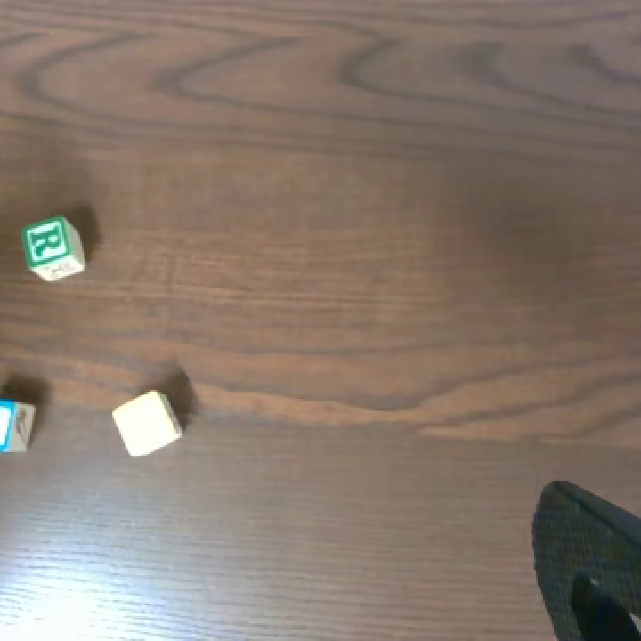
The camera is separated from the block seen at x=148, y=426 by 35 centimetres.
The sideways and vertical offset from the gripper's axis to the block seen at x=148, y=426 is 6 centimetres left and 13 centimetres down.
